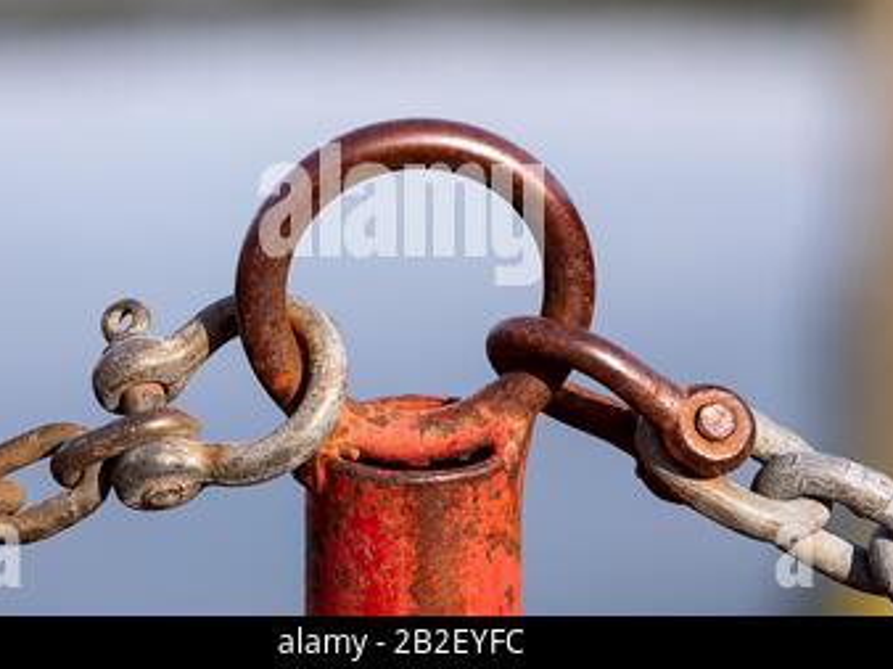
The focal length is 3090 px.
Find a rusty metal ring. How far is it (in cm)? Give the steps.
Pixel: (363, 165)
Opposite edges: (281, 405), (545, 170)
Size in the image = √((545 − 281)² + (405 − 170)²) = 353 px
Actual size ≈ 10.0 cm
Distance = focal length × actual size ÷ size in the image = 3090 × 10.0 ÷ 353 = 87.5 cm
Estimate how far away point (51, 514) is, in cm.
90.5
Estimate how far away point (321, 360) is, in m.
0.875
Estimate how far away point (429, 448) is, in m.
0.889
